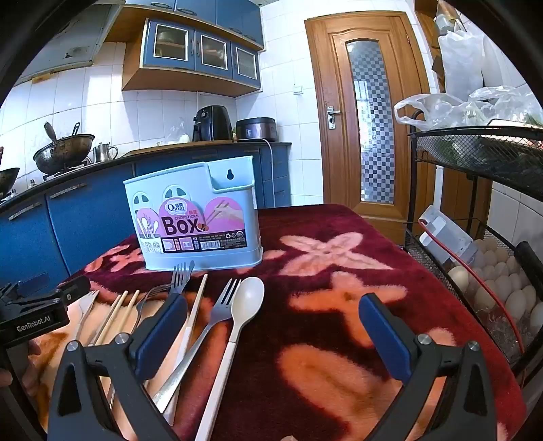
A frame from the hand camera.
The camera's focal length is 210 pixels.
What's the distance to the surface at x=110, y=161 from the camera position? (in centimetres) Use a full sentence. -> The surface at x=110, y=161 sits 54.2 cm from the camera.
Compute the depth of the surface at x=163, y=261 in camera coordinates. (in centimetres) Use a full sentence. -> Relative to the camera, the surface at x=163, y=261 sits at a depth of 27.4 cm.
What distance is the surface at x=308, y=218 from the camera at? (in centimetres) Use a full sentence. -> The surface at x=308, y=218 has a depth from the camera of 43.4 cm.
How far apart are the surface at x=298, y=59 and the surface at x=163, y=261 in real space, point to point? (in centimetres) Use a full sentence. -> From the surface at x=298, y=59 to the surface at x=163, y=261 it is 178.0 cm.
